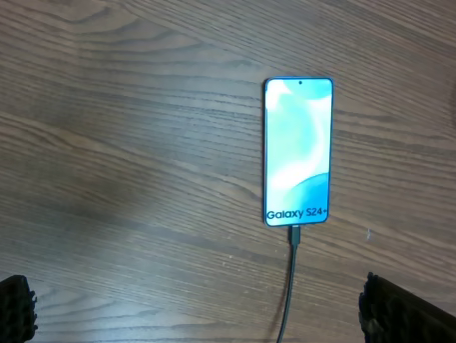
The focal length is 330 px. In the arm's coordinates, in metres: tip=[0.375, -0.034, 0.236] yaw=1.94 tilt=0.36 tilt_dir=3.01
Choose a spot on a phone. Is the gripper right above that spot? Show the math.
Phone: at (299, 96)
Where the gripper would land: (144, 179)
Error right in the image: about 0.159 m
Error up in the image: about 0.086 m
Image right, in the arm's axes = (cos(yaw), sin(yaw)) = (cos(1.94), sin(1.94)) = (-0.361, 0.933)
Image up, in the arm's axes = (-sin(yaw), cos(yaw)) = (-0.933, -0.361)
Move = error right * image right + error up * image up = 0.159 * (-0.361, 0.933) + 0.086 * (-0.933, -0.361) = (-0.138, 0.117) m
Target = tip + move = (0.375, -0.034) + (-0.138, 0.117) = (0.237, 0.083) m
Distance to move = sqrt((-0.138)^2 + 0.117^2) = 0.181 m
Lined up (within 0.02 m)? 0.181 >= 0.02, so no
